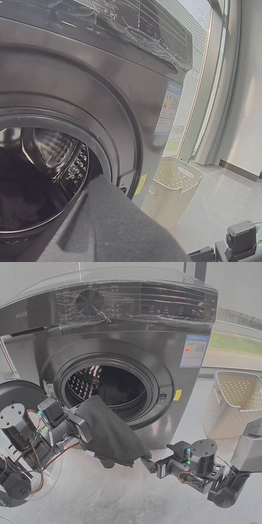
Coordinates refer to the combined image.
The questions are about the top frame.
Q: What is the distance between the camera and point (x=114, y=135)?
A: 27.1 centimeters
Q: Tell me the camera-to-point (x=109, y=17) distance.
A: 16.8 centimeters
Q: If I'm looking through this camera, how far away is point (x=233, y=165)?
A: 219.0 centimeters
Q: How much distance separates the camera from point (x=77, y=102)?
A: 20.2 centimeters
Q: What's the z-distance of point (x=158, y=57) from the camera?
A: 26.1 centimeters
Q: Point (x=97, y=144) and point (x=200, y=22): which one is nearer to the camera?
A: Point (x=97, y=144)
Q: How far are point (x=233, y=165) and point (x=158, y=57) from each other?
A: 245.8 centimeters
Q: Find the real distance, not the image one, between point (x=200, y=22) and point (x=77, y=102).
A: 201.1 centimeters
